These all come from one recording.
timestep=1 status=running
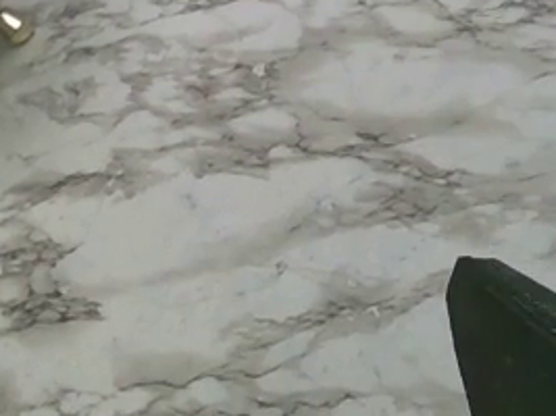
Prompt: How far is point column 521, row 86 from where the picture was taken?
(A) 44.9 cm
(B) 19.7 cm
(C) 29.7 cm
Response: (A) 44.9 cm

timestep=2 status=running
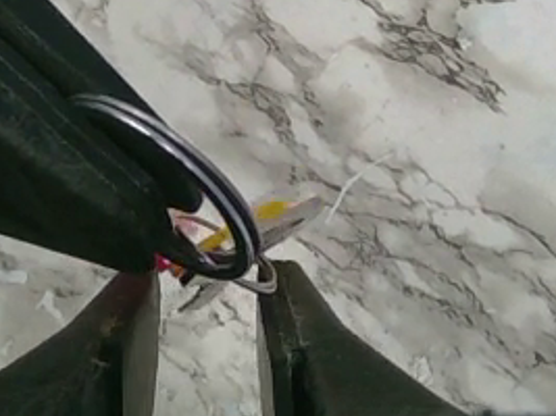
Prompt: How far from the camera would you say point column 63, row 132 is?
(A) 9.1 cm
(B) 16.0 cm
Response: (A) 9.1 cm

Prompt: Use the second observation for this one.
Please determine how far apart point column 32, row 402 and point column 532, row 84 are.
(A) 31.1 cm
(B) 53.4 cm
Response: (A) 31.1 cm

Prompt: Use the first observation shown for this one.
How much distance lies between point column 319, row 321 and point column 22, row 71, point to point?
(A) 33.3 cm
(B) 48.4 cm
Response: (A) 33.3 cm

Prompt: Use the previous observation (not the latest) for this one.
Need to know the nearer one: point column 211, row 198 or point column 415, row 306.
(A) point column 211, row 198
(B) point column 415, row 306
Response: (B) point column 415, row 306

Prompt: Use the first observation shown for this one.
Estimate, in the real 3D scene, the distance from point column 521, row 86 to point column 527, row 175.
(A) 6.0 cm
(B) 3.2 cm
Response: (A) 6.0 cm

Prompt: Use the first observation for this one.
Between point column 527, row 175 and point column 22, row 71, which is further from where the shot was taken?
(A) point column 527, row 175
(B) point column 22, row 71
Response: (B) point column 22, row 71

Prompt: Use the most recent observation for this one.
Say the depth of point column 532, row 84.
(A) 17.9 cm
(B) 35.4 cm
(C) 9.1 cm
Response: (B) 35.4 cm

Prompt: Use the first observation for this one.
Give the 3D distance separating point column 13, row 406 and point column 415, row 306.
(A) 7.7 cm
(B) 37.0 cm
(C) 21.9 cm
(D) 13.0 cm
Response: (C) 21.9 cm

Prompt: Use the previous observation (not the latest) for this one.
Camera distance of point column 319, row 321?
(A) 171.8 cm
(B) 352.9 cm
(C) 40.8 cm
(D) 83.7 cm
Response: (C) 40.8 cm

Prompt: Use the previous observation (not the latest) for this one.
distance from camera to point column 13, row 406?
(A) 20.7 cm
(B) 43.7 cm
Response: (B) 43.7 cm

